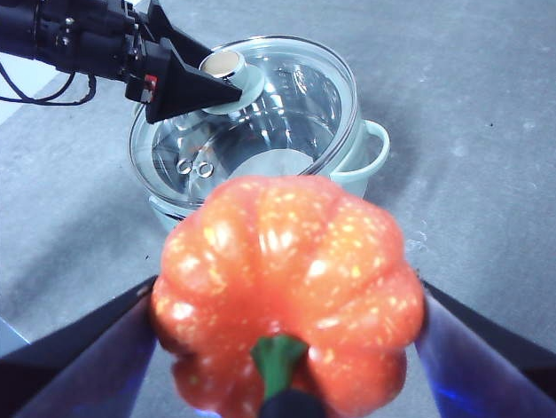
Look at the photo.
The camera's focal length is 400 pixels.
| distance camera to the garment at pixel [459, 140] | Can't see any garment |
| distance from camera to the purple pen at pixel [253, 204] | Not in this picture |
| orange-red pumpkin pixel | [287, 281] |
